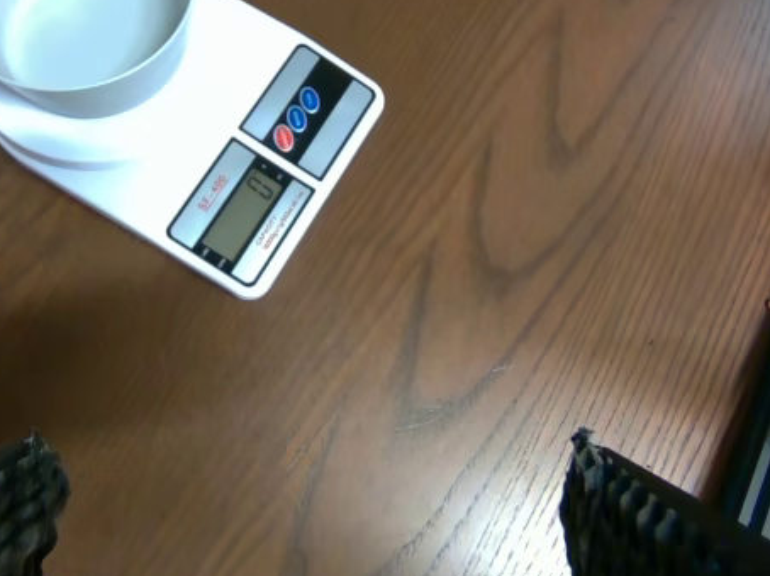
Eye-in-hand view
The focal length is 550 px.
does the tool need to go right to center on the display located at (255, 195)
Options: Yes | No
No

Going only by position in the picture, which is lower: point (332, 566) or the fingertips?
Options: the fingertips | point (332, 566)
point (332, 566)

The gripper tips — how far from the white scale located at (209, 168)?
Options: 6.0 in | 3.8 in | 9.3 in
9.3 in

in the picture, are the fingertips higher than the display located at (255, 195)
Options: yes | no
no

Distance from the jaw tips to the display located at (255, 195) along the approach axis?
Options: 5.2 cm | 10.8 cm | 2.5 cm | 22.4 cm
22.4 cm

